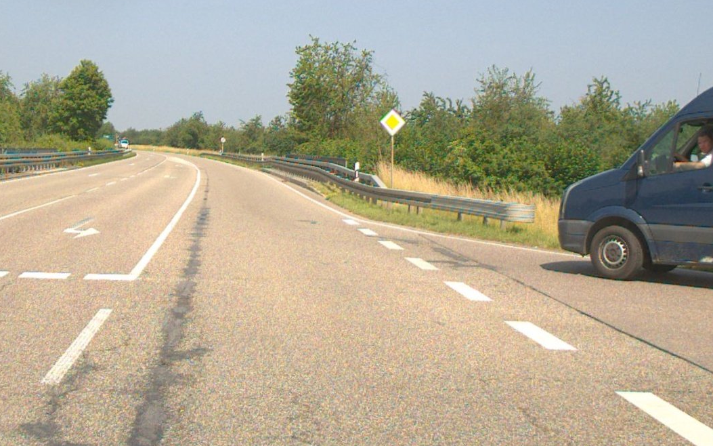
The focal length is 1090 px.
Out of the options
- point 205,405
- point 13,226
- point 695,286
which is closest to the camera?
point 205,405

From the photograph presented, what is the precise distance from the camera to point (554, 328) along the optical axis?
952 cm

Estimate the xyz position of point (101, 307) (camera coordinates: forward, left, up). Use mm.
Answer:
(9579, 2253, -715)

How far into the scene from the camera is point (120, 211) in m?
21.5

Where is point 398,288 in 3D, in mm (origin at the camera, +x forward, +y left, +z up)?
(11612, -437, -648)

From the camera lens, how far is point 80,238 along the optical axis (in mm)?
15827

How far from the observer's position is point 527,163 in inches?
2796

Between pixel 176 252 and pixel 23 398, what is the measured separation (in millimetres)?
8133

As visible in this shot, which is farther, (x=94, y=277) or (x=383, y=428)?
(x=94, y=277)

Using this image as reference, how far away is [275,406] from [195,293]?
14.6 ft

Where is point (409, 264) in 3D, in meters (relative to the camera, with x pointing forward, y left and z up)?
(13.96, -0.66, -0.49)

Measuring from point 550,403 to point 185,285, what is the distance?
5.39 metres

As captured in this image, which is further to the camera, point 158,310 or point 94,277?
point 94,277

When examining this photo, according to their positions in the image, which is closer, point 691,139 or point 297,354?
point 297,354

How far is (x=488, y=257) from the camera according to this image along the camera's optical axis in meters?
15.3

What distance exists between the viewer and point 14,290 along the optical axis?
10367 mm

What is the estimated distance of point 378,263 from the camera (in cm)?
1391

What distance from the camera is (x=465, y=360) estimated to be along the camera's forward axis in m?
7.90

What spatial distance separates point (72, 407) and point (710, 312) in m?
6.74

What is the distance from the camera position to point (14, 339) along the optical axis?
7.99 meters

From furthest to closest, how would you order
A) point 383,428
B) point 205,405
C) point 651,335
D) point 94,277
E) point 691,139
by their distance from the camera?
point 691,139 → point 94,277 → point 651,335 → point 205,405 → point 383,428

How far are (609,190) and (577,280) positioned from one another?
2194 mm

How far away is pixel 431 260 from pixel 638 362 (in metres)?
6.58
